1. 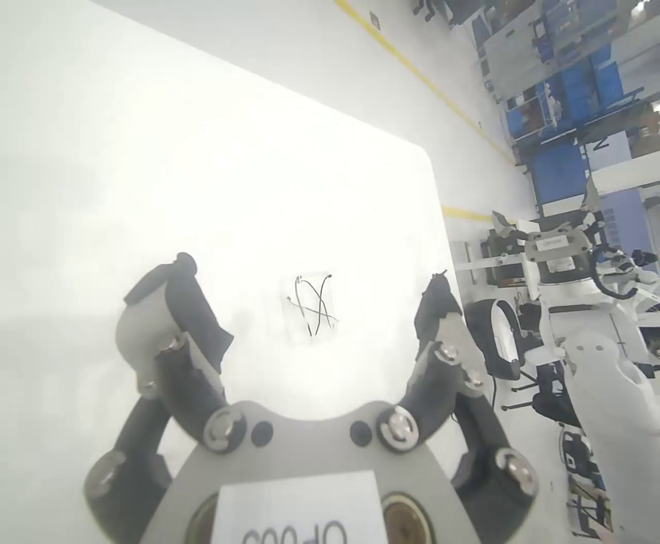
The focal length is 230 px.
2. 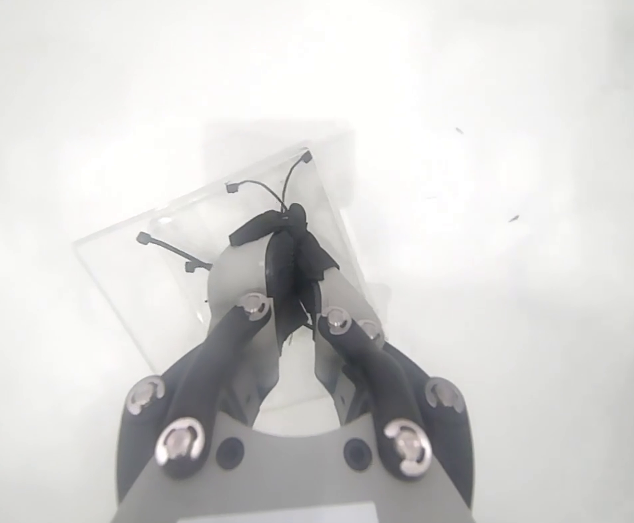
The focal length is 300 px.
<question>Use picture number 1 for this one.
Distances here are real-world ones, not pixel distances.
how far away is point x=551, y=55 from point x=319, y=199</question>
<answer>About 5657 mm, straight-line.</answer>
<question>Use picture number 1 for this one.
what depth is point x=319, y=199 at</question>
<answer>The depth is 388 mm.</answer>
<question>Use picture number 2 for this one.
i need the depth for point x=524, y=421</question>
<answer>I'd say 180 mm.</answer>
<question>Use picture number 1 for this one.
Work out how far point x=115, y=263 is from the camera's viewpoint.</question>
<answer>208 mm or so.</answer>
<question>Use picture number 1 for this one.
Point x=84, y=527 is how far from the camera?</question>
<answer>The camera is 172 mm from point x=84, y=527.</answer>
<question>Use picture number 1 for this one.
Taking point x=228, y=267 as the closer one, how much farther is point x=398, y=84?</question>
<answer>Estimated 1833 mm.</answer>
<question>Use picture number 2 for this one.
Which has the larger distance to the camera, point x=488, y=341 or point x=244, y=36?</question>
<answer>The farther one is point x=488, y=341.</answer>
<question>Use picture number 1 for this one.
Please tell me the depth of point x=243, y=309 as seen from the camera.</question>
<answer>The depth is 274 mm.</answer>
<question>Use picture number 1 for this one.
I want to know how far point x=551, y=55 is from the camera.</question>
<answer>Close to 3483 mm.</answer>
